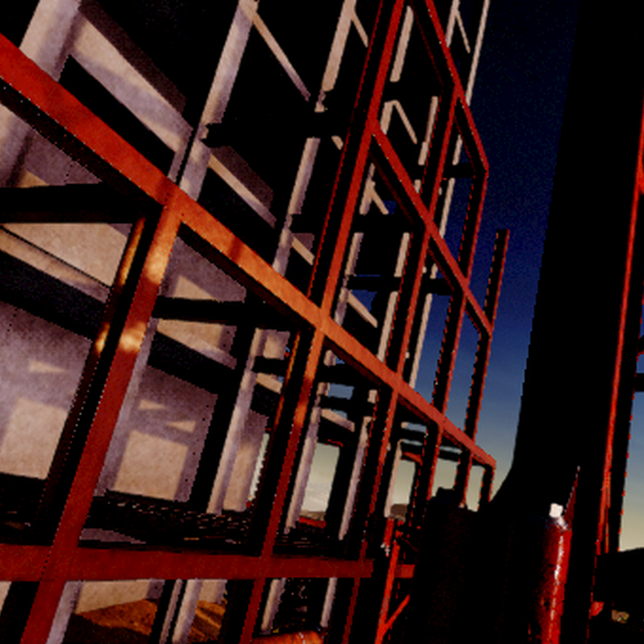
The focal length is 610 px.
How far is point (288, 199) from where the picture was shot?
647 inches

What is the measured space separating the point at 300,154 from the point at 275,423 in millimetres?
9421

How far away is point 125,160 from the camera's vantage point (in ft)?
20.3

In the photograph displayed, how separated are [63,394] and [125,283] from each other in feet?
32.4

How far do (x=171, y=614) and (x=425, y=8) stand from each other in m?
14.8

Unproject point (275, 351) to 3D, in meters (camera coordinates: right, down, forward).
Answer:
(-1.91, 1.18, 24.10)

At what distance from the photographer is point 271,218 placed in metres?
16.2

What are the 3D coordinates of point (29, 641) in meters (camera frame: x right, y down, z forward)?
(-2.76, 3.00, 5.56)

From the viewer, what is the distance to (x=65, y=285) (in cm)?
1071

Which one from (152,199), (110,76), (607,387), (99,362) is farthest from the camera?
(110,76)

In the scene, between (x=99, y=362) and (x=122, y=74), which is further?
(x=122, y=74)

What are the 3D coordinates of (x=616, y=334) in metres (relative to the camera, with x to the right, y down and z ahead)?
(0.62, 0.03, 1.31)

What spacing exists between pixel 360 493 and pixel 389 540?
6901 mm

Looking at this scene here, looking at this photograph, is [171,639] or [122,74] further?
[171,639]

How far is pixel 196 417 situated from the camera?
65.7 feet

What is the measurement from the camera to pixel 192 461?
20019mm

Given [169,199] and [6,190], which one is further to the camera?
[6,190]

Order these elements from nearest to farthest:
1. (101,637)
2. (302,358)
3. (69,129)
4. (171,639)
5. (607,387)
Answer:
(607,387), (69,129), (302,358), (171,639), (101,637)

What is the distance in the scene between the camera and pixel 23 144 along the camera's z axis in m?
9.48

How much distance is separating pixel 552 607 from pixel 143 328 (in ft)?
19.8

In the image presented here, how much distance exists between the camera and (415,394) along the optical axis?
582 inches

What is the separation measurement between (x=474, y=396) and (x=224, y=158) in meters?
11.7

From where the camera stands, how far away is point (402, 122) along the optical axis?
78.5 ft
